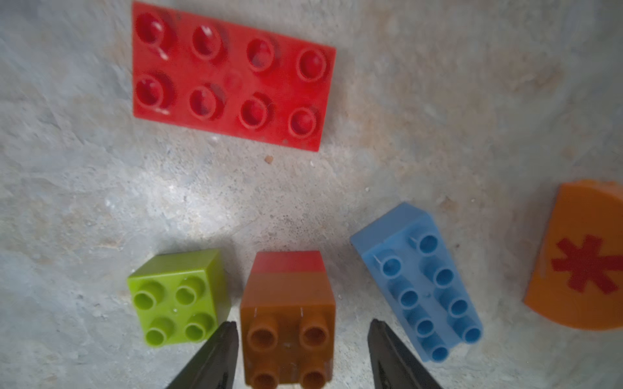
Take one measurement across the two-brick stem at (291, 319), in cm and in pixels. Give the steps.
Actual span ≈ 3.1 cm
Endpoints: (240, 319), (335, 319)
Apparent span = 335 − 240 = 95 px
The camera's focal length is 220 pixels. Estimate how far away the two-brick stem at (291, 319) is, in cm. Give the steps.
Depth = focal length × actual span / apparent span = 220 × 3.1 / 95 = 7.2 cm
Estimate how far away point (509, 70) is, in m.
0.094
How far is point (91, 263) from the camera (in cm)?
10.6
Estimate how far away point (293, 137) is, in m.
0.079
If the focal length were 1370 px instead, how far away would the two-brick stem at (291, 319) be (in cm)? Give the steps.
Depth = focal length × actual span / apparent span = 1370 × 3.1 / 95 = 44.7 cm
